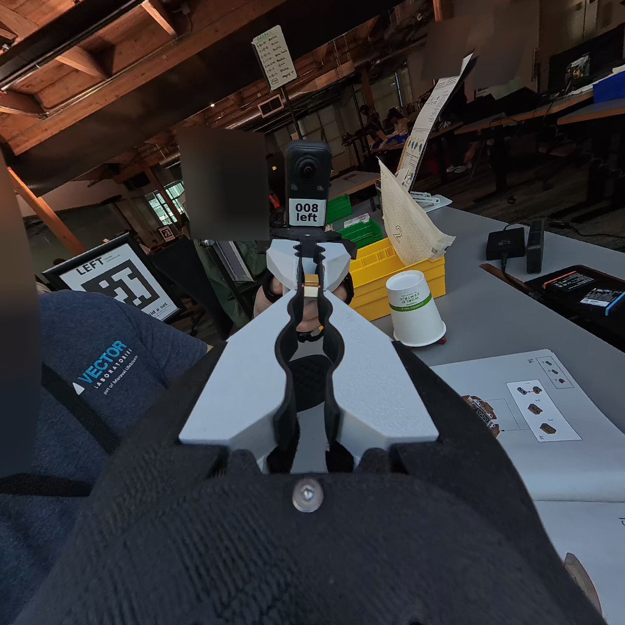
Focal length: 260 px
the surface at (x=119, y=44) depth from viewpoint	3.811 m
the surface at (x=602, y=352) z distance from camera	0.339 m
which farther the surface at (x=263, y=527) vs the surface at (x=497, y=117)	the surface at (x=497, y=117)
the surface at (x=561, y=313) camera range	0.430 m
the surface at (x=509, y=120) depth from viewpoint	1.915 m
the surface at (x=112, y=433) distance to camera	0.304 m
